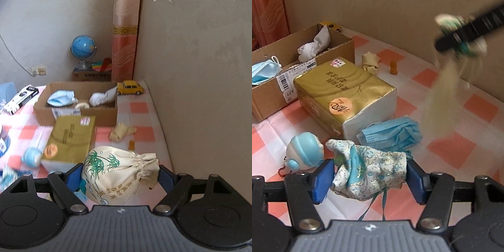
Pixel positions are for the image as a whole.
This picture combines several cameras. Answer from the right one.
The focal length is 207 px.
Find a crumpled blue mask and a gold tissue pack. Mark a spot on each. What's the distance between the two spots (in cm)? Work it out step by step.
Crumpled blue mask: pixel (392, 133), depth ≈ 26.3 cm
Gold tissue pack: pixel (345, 92), depth ≈ 27.3 cm
Difference in the image plane ≈ 8.2 cm
Depth difference = 27.3 - 26.3 = 1.0 cm
Total distance = sqrt(difference in the image plane^2 + depth difference^2) = sqrt(8.2^2 + 1.0^2) = 8.3 cm
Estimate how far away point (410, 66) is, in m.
0.42
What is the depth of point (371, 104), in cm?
25.9
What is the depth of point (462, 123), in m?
0.30
